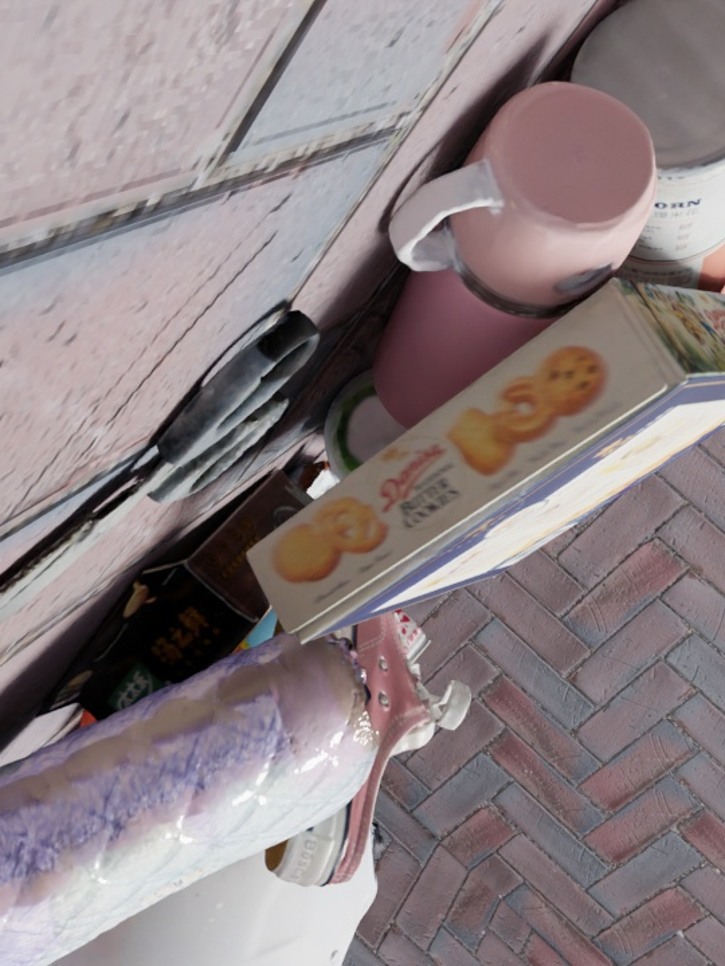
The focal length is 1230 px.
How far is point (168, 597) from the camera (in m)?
0.560
